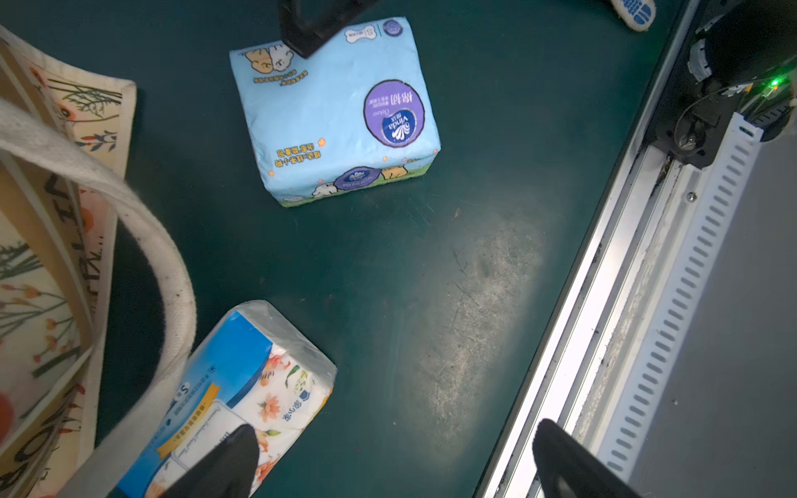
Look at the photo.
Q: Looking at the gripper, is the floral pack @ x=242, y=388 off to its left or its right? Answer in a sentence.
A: In the photo, the floral pack @ x=242, y=388 is found to the left of the gripper.
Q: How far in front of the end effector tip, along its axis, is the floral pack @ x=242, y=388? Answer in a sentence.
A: Moving straight along its axis, the tool tip reaches the level of the floral pack @ x=242, y=388 after 2.4 in.
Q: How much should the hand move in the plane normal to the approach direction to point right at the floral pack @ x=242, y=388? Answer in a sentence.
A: It's 3.8 in left and 2.3 in down in the gripper's frame.
